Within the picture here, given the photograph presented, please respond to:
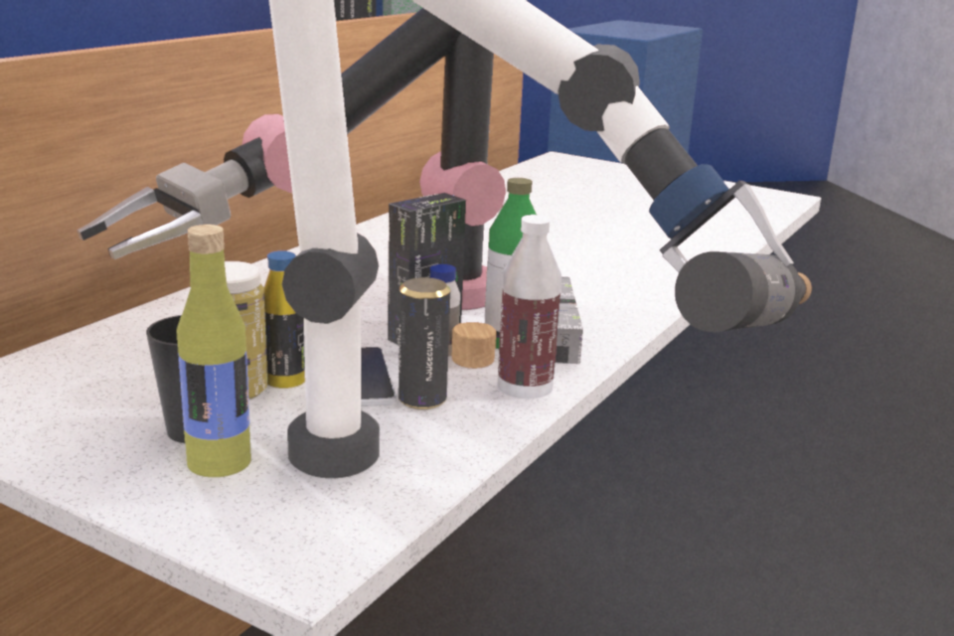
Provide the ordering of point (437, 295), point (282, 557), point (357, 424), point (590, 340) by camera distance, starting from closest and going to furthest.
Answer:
point (282, 557)
point (357, 424)
point (437, 295)
point (590, 340)

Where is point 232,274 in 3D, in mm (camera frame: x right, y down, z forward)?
(-253, -45, 1059)

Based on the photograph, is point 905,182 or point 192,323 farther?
point 905,182

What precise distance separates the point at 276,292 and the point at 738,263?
53.2 cm

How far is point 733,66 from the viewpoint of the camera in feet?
15.932

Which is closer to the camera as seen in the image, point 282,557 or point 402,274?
point 282,557

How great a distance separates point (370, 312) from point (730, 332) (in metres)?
2.135

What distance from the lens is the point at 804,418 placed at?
272.1 cm

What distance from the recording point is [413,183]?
1.990 meters

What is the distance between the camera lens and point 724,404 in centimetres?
277.8

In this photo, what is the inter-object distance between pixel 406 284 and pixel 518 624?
1035mm

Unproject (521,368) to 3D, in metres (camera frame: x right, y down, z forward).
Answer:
(0.048, 0.055, 1.119)

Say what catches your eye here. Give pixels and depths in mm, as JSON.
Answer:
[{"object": "bottle", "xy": [530, 314], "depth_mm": 1094}]

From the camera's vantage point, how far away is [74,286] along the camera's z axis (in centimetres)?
134.8

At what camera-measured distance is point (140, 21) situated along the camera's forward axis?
13.696ft

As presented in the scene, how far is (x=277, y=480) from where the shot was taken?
95.3cm

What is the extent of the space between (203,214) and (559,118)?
2.333 m

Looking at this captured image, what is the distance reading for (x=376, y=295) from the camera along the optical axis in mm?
1407
